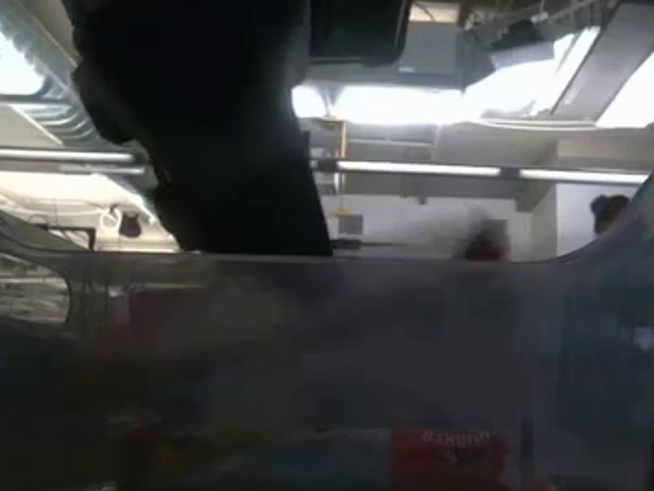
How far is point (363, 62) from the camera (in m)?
0.231
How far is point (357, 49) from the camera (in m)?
0.226
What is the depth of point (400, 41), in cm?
22.2
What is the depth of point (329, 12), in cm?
20.7
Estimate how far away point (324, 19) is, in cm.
21.0
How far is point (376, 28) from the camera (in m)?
0.217
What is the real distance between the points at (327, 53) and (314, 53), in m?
0.005
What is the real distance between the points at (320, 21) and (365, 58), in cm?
2.6
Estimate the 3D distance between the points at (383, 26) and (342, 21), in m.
0.015
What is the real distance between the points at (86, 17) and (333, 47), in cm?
8.5
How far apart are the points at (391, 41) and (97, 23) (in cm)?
10.1
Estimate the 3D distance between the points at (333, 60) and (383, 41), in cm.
2.0
